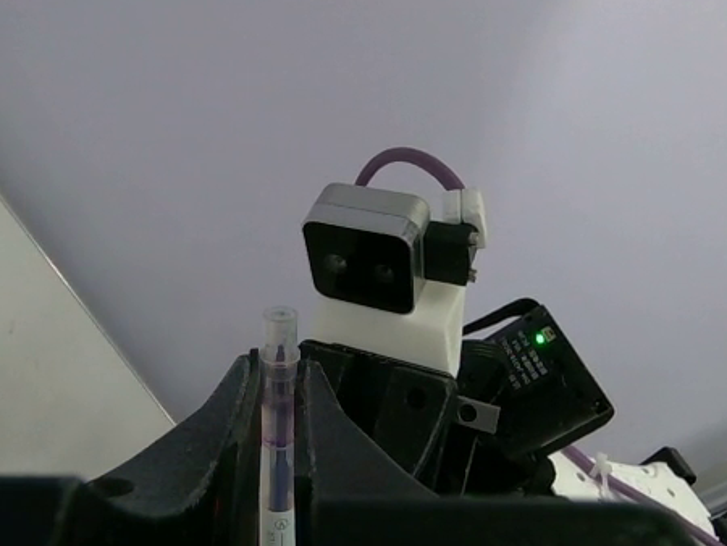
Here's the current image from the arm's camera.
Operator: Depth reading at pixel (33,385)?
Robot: ~21.1 in
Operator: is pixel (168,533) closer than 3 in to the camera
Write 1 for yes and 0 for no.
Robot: 1
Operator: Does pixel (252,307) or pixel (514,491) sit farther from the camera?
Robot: pixel (252,307)
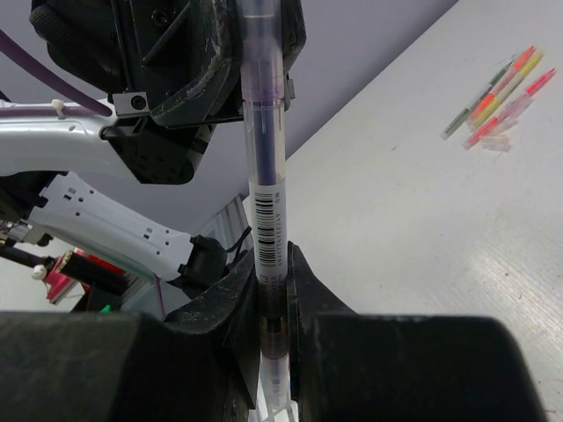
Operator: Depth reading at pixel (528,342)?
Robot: ~12.3 in
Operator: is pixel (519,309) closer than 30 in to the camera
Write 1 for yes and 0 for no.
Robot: 1
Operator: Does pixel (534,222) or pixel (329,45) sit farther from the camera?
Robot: pixel (329,45)
